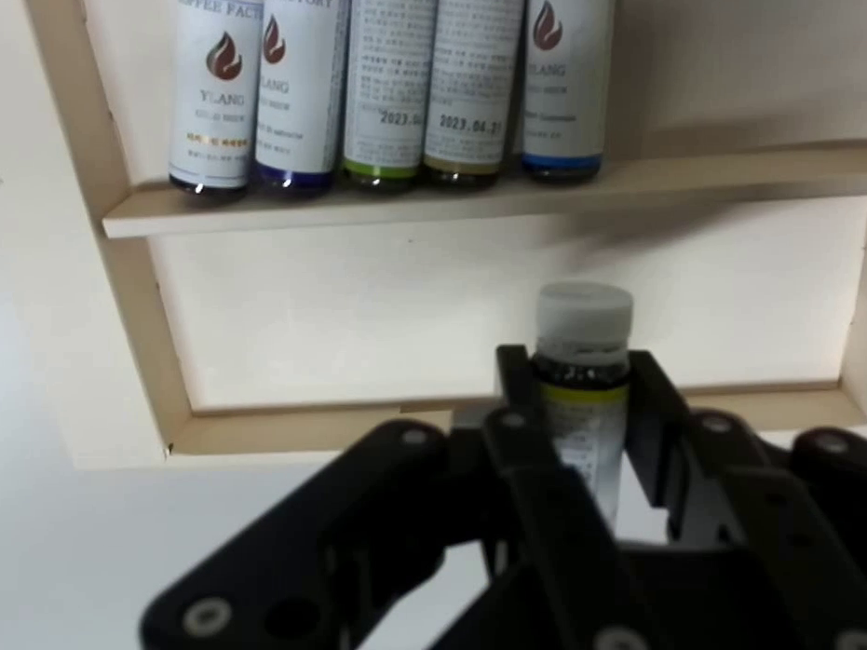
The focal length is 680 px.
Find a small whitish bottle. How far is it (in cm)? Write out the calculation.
Position in the image: (390, 69)
Edge pixels: (348, 81), (429, 86)
Size in pixels = √((429 − 348)² + (86 − 81)²) = 81 px
True size ≈ 2.3 cm
Distance = focal length × true size ÷ size in pixels = 680 × 2.3 ÷ 81 = 19.3 cm
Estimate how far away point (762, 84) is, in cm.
20.6
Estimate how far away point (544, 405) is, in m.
0.16
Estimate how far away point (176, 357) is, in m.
0.25
